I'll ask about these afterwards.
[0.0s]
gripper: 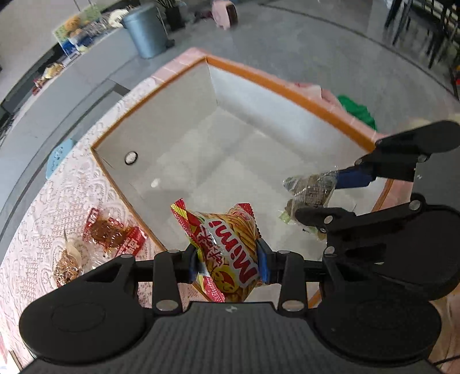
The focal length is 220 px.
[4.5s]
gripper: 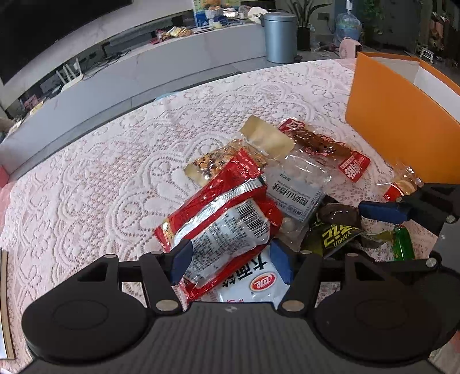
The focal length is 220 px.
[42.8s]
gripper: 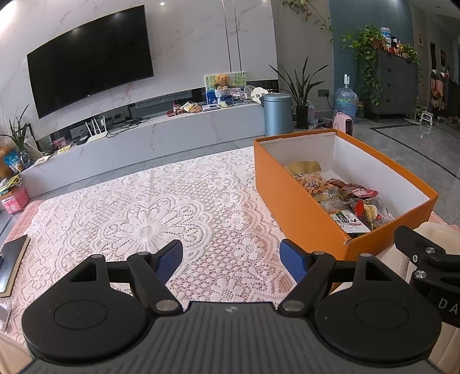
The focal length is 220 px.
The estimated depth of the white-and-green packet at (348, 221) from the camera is 30.7 cm.
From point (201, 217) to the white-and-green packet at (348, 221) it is 27.3 cm.
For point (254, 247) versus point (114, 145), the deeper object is point (114, 145).
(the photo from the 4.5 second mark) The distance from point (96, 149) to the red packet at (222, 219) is 30.2 cm.
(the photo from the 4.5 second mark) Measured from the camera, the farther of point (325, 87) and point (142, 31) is point (142, 31).
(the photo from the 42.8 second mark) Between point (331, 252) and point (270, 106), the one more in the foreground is point (331, 252).
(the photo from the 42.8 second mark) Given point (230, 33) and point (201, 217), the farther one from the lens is point (230, 33).
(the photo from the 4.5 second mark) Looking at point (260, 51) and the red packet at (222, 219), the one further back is point (260, 51).
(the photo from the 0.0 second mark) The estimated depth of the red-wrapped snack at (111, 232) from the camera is 27.9 cm.
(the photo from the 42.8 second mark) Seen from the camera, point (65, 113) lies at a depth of 145.1 cm.
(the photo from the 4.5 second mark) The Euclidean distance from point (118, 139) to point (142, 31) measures 151.6 cm.
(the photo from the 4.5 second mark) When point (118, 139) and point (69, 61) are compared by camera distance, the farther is point (69, 61).
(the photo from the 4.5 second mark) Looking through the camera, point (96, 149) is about 32.4 cm away.
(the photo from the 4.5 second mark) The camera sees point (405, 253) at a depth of 14.6 cm.
